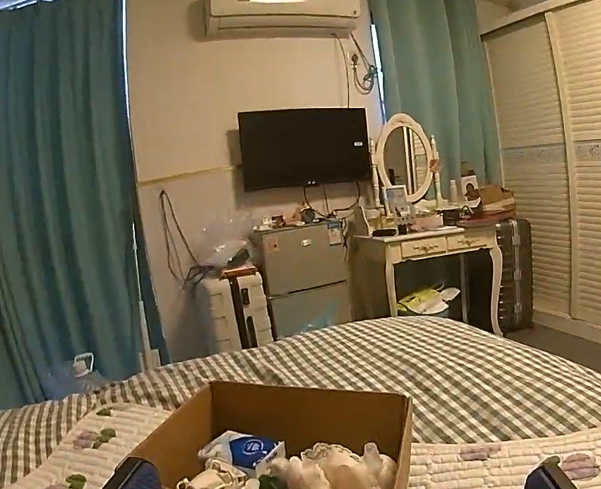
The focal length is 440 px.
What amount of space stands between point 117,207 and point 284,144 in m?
0.951

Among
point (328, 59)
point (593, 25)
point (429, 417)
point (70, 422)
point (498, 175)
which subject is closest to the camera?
point (429, 417)

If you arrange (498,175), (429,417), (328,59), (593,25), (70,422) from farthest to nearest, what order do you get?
1. (498,175)
2. (328,59)
3. (593,25)
4. (70,422)
5. (429,417)

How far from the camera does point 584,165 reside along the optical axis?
2.091 metres

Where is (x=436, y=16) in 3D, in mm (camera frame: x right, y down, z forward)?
(855, -1599, 2588)

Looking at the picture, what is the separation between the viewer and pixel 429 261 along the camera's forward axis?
2488 millimetres

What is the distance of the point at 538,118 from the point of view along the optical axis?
239.3cm

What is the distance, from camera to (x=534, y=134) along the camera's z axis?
2.452 m

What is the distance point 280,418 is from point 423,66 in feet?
8.663

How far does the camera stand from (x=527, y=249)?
2412 mm

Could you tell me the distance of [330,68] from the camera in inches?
97.11

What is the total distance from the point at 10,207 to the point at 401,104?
7.568ft

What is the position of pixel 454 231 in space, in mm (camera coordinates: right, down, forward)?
(821, -90, 2257)

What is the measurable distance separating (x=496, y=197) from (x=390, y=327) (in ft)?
6.234

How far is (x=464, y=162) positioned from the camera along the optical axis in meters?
2.701

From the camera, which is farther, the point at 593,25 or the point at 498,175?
the point at 498,175

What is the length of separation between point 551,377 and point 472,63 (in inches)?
107.56

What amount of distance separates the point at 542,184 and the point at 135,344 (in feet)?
8.456

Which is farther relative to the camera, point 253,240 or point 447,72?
point 447,72

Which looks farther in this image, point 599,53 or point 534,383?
point 599,53

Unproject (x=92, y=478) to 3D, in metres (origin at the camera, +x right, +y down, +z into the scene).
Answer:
(-0.262, 0.265, 0.429)

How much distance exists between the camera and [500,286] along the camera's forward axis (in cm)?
236.7

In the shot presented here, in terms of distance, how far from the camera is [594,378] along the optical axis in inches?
19.82
